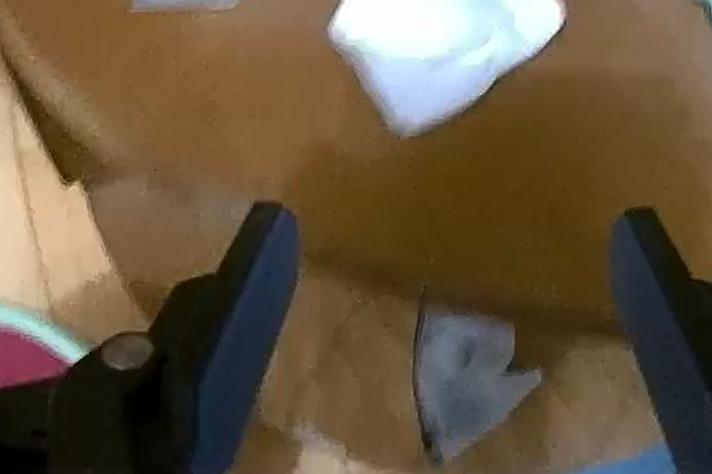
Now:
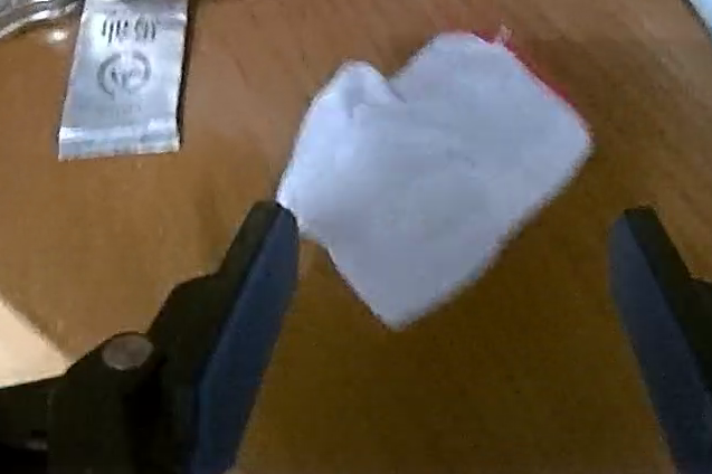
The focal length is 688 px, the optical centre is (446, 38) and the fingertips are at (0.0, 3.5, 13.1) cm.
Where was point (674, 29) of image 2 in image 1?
out of view
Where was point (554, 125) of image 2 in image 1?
[537, 4]
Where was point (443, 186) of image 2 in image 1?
[450, 32]
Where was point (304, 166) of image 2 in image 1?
[347, 14]
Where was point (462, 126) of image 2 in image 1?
out of view
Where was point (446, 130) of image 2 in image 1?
out of view
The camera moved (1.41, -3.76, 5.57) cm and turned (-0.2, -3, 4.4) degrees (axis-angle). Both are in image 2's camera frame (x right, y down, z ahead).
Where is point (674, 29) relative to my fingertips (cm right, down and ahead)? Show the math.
In image 1: out of view, so can't triangulate
Depth by eye ~ 22.7 cm
Right of the camera ~ 7.8 cm
Down from the camera ~ -0.3 cm
Offset = (right, down, depth) - fingertips = (7.8, -0.3, 22.7) - (0.0, 3.5, 13.1) = (7.8, -3.8, 9.6) cm
Between the fingers? no
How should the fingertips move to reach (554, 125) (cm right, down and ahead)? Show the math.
In image 1: (537, 4)
Lens distortion: small
Corrected for the turn = (537, 4) rotated by (0.2, 3, -4.4) degrees = (571, -7)
Shift in y = -7 - 125 = -132 px
Pixels from centre = -7 - 38 = -45 px
Depth = (focal length * move down - pixels from centre * move ahead) / shift = (688 * (-3.76) - (-45) * 5.57) / (-132) = (-2586.88 - (-250.65)) / (-132) = -2336.23 / (-132) = 17.7 cm
Right of the camera = (x - centre x) * depth / focal length = (554 - 446) * 17.7 / 688 = 2.8 cm
Down from the camera = (y - centre y) * depth / focal length = (125 - 38) * 17.7 / 688 = 2.2 cm
Offset = (right, down, depth) - fingertips = (2.8, 2.2, 17.7) - (0.0, 3.5, 13.1) = (2.8, -1.3, 4.6) cm
Between the fingers? no
